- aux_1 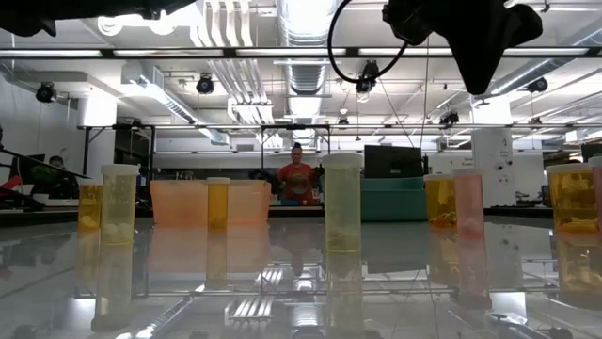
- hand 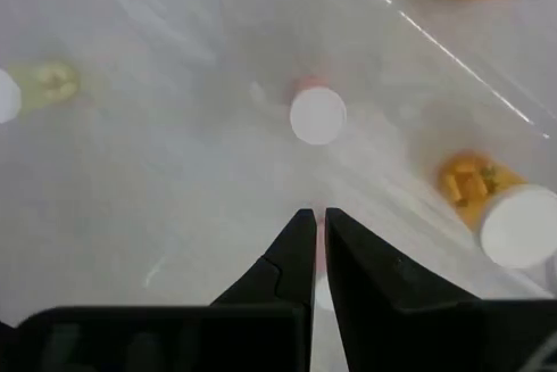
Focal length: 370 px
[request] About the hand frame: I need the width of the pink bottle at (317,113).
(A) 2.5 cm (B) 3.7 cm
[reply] A
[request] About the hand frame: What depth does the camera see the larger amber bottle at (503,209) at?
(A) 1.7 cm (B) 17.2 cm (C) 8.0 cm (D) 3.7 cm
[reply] B
